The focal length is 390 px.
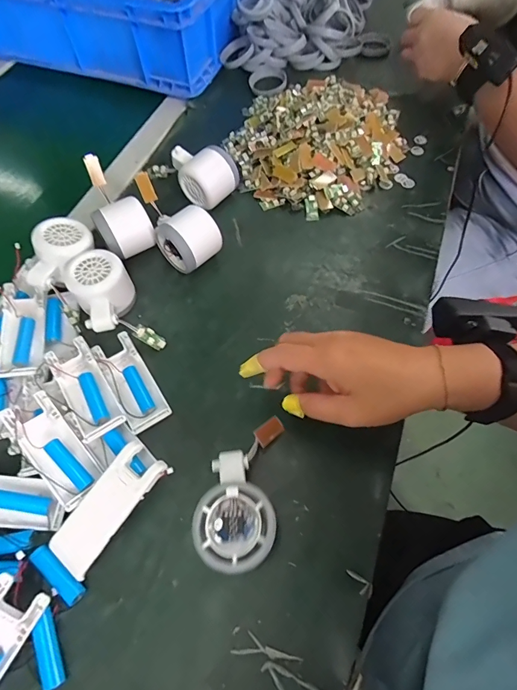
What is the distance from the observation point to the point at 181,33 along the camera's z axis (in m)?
0.517

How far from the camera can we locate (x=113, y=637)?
0.289 metres

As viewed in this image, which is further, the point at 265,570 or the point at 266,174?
the point at 266,174

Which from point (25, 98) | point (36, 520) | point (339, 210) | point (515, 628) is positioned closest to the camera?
point (515, 628)

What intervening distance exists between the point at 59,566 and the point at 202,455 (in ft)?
0.447

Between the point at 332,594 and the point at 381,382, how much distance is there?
16.7cm

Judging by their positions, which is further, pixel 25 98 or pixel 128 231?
pixel 25 98

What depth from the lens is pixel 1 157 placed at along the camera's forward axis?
2.482 feet

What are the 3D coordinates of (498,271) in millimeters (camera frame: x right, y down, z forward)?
(409, -126, 660)

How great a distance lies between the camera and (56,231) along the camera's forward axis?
402mm

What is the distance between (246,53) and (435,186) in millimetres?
377

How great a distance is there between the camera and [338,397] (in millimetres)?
297

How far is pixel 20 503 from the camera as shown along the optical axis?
1.051ft

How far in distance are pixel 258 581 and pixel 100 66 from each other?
733 millimetres

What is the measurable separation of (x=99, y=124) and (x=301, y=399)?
0.708 meters

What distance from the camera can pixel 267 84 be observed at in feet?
2.026

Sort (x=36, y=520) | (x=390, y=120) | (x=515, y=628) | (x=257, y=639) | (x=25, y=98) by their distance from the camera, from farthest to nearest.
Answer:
1. (x=25, y=98)
2. (x=390, y=120)
3. (x=36, y=520)
4. (x=257, y=639)
5. (x=515, y=628)

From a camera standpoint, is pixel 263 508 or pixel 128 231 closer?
pixel 263 508

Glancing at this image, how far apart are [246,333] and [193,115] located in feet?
1.263

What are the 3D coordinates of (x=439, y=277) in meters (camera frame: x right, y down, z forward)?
(0.309, -0.116, 0.661)

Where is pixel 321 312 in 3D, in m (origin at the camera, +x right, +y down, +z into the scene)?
(0.068, -0.035, 0.420)

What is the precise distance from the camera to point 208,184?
1.510ft

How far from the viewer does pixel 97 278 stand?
38.4cm
